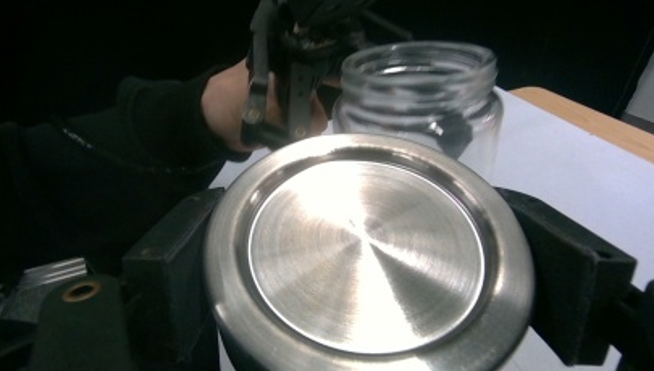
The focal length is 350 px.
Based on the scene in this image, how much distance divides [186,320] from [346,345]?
33 millimetres

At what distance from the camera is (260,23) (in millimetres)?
183

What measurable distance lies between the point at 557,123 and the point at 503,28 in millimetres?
847

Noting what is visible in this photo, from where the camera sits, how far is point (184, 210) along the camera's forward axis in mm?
83

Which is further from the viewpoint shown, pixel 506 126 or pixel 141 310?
pixel 506 126

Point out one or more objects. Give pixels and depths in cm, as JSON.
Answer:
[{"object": "steel lid", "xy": [362, 257], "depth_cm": 7.4}]

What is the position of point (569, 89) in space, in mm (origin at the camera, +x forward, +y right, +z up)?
(1340, 924, 367)

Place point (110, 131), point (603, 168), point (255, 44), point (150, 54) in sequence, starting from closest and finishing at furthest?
point (255, 44)
point (110, 131)
point (603, 168)
point (150, 54)

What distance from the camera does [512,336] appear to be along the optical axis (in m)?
0.062

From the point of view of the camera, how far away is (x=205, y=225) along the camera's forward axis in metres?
0.080

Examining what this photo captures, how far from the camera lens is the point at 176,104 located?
25.8 cm

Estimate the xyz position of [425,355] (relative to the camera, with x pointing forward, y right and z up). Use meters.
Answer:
(0.059, 0.017, -0.029)

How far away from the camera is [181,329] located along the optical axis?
0.068 m

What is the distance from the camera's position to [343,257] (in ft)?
0.243

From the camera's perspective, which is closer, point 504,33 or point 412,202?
point 412,202

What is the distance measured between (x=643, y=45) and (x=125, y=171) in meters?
1.722

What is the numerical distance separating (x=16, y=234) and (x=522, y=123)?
595 mm

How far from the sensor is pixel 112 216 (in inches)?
11.65
